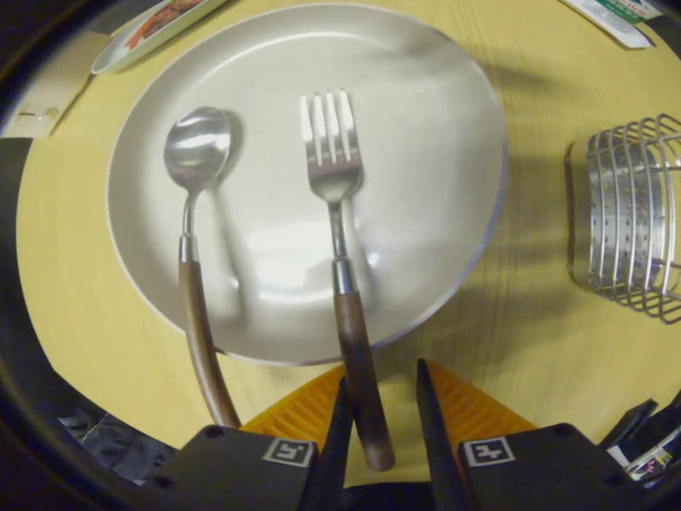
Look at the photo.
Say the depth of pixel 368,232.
Roughly 133 millimeters.

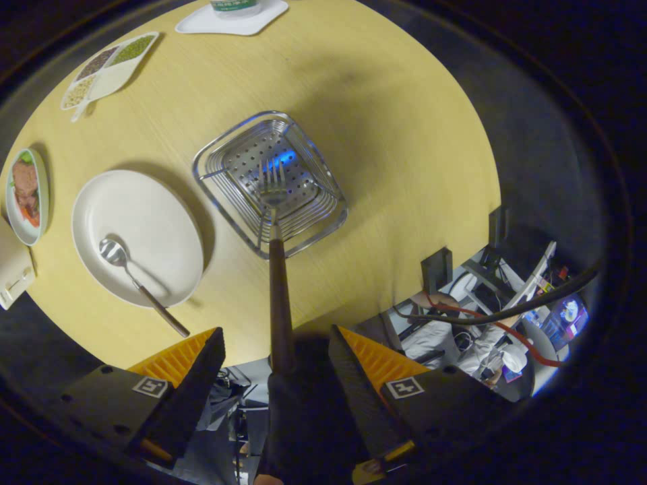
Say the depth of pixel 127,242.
Roughly 203 millimeters.

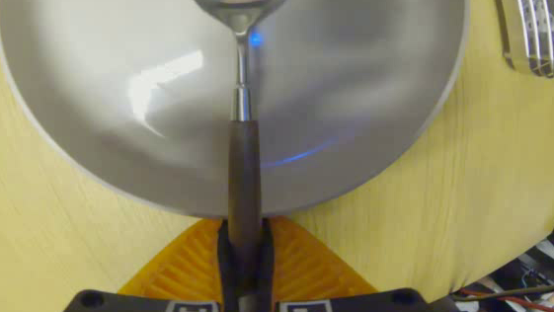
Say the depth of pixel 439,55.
Roughly 131 millimeters.

